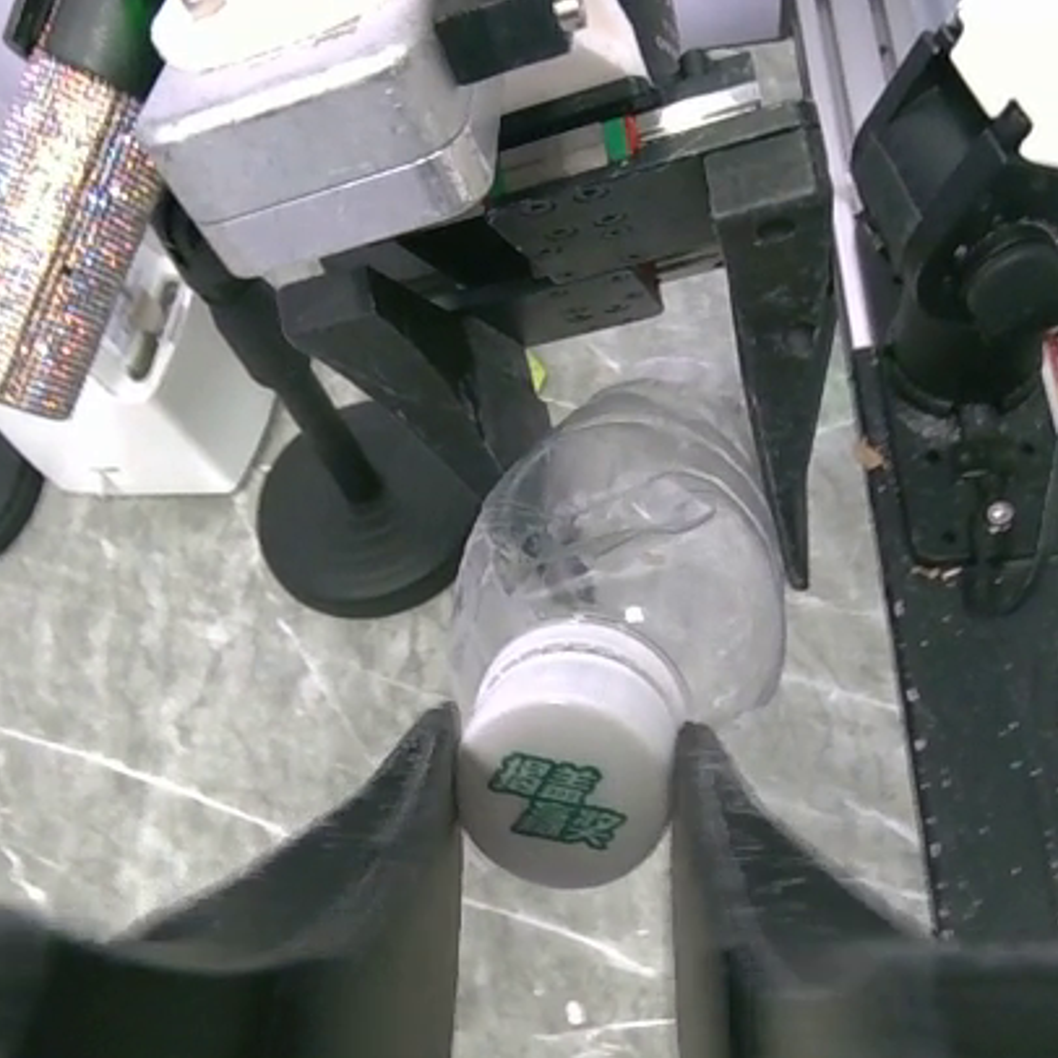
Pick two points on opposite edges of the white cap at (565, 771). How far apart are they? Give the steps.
Actual size ≈ 3.6 cm
Opposite edges: (546, 885), (592, 623)
Apparent size = √((592 − 546)² + (885 − 623)²) = 266 px
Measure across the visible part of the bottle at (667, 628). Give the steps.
Actual size ≈ 5.8 cm
Opposite edges: (454, 628), (783, 628)
Apparent size = 783 − 454 = 329 px
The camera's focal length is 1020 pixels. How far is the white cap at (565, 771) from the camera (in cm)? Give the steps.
Depth = focal length × actual size ÷ apparent size = 1020 × 3.6 ÷ 266 = 13.8 cm
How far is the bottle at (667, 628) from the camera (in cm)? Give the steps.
Depth = focal length × actual size ÷ apparent size = 1020 × 5.8 ÷ 329 = 18.0 cm
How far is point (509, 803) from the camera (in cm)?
13.3
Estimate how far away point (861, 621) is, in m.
0.424
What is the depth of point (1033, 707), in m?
0.399
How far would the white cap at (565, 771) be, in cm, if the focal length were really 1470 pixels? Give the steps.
Depth = focal length × actual size ÷ apparent size = 1470 × 3.6 ÷ 266 = 19.9 cm
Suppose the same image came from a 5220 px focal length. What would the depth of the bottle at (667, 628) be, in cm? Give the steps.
Depth = focal length × actual size ÷ apparent size = 5220 × 5.8 ÷ 329 = 92.0 cm
